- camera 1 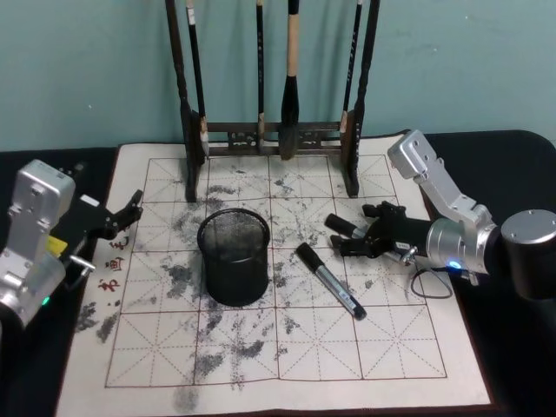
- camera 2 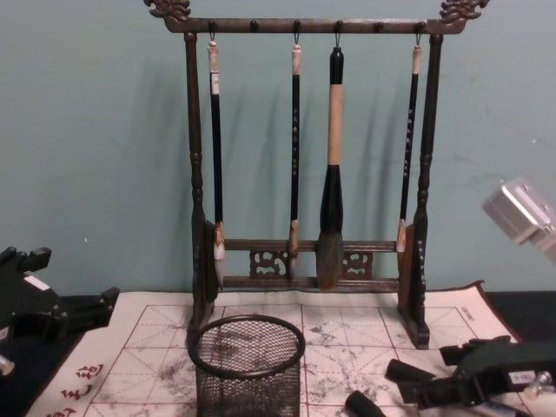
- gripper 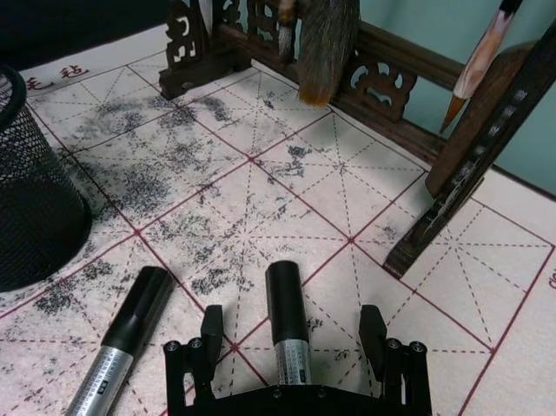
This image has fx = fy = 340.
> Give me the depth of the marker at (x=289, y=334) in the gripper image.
Looking through the camera, the marker at (x=289, y=334) in the gripper image is about 17 cm away.
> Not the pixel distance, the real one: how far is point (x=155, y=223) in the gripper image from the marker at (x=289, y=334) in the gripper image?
A string stretched from point (x=155, y=223) in the gripper image to the marker at (x=289, y=334) in the gripper image would measure 12 cm.
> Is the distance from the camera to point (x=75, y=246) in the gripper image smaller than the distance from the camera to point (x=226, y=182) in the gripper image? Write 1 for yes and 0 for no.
1
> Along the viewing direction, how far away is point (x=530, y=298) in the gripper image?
The distance from the camera to point (x=530, y=298) in the gripper image comes out to 21 cm.
